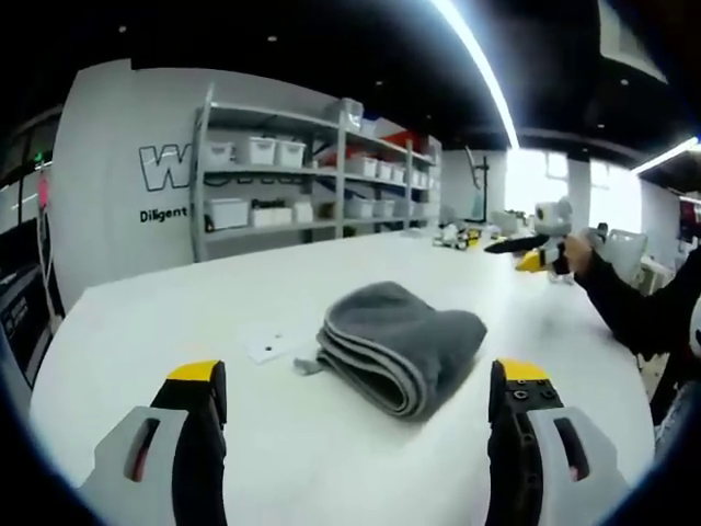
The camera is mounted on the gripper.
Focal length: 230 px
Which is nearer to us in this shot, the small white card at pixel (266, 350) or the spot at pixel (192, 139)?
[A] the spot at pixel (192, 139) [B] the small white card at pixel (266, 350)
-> [B] the small white card at pixel (266, 350)
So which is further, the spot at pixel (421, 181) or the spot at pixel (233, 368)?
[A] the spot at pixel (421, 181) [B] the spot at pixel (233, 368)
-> [A] the spot at pixel (421, 181)
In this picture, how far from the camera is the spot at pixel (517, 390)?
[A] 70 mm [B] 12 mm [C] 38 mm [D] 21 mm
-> [A] 70 mm
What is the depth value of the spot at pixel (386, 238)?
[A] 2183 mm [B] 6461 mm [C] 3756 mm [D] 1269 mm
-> [D] 1269 mm
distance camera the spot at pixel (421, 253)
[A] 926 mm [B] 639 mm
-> [A] 926 mm
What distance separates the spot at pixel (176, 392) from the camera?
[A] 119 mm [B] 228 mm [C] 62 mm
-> [C] 62 mm
